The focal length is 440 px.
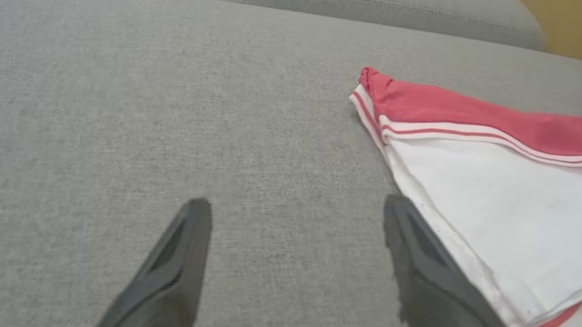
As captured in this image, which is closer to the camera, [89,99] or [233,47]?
[89,99]

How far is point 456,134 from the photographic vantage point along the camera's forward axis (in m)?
0.26

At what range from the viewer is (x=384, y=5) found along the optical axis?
635 millimetres

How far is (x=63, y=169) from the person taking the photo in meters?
0.20

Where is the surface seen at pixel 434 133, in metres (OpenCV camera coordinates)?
(0.083, -0.017, 0.254)

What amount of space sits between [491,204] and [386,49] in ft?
0.65

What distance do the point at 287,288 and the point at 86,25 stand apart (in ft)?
0.78

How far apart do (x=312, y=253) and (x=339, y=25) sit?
274mm

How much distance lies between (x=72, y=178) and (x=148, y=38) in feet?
0.47

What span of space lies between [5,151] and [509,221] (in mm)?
245

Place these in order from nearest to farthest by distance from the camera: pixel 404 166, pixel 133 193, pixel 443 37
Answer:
pixel 133 193, pixel 404 166, pixel 443 37

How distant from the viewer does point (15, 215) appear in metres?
0.18

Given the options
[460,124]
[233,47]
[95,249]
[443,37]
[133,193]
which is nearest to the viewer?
[95,249]

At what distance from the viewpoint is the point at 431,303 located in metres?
0.08

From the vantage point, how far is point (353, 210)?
0.22m

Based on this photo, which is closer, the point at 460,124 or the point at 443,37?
the point at 460,124

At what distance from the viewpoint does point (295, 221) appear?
0.21 m

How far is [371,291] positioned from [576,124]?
216mm

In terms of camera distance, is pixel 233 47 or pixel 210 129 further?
pixel 233 47

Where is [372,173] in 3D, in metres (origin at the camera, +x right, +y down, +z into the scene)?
(0.045, 0.006, 0.245)

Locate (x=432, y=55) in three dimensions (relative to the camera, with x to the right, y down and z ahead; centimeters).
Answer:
(12.8, -9.9, 39.8)

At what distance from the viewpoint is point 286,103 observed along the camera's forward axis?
27.6cm

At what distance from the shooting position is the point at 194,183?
0.696ft
